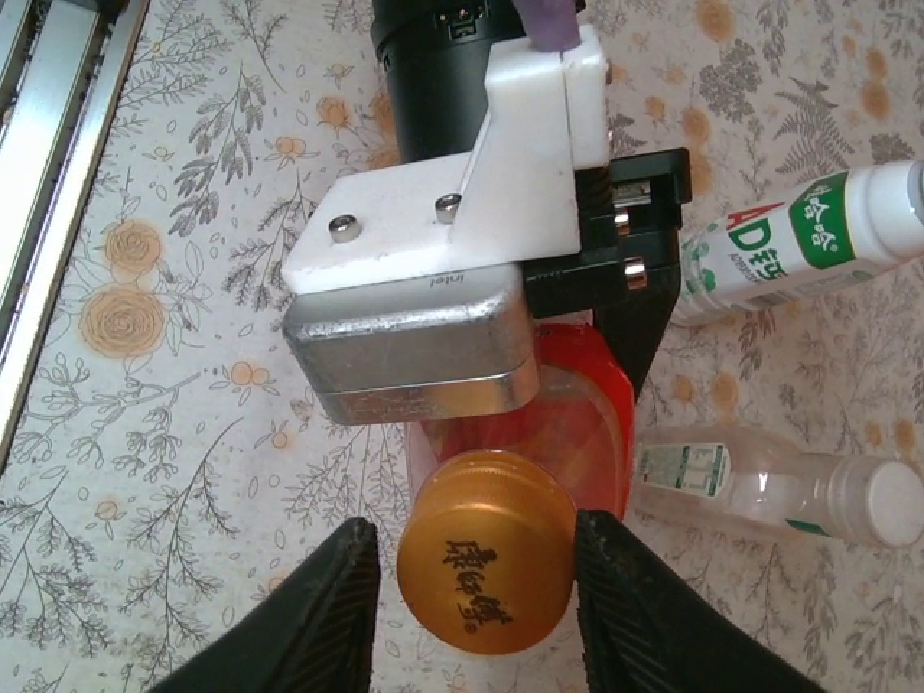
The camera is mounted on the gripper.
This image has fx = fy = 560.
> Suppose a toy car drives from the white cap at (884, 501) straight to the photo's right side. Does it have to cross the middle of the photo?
No.
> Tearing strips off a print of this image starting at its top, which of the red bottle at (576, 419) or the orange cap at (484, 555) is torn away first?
The red bottle.
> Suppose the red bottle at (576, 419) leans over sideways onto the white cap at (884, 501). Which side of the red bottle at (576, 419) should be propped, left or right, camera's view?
Right.
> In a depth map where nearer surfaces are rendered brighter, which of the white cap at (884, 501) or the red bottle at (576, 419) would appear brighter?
The red bottle.
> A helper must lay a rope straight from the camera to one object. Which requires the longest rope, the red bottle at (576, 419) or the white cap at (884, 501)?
The white cap.
